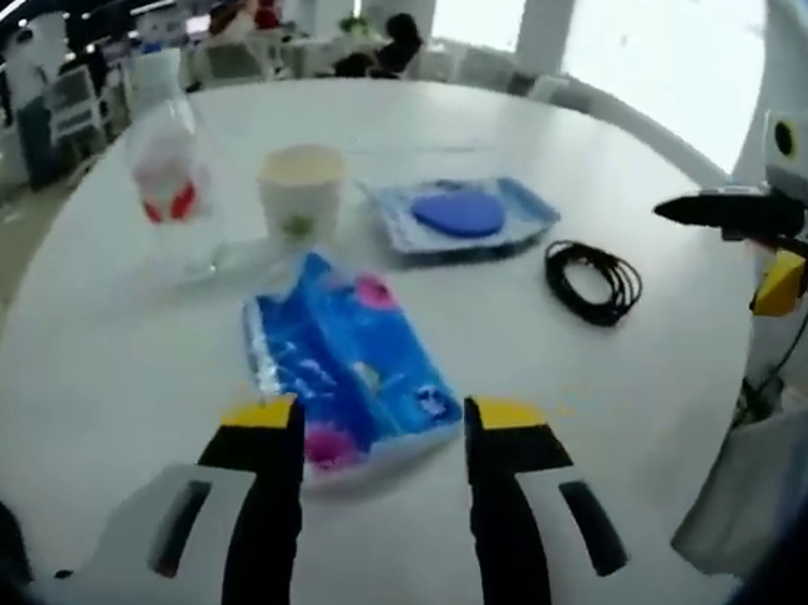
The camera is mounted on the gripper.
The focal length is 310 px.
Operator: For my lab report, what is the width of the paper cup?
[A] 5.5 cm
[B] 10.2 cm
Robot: [A]
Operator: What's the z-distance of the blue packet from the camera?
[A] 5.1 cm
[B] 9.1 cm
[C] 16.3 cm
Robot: [C]
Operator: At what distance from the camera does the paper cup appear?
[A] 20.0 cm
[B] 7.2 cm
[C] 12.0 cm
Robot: [A]
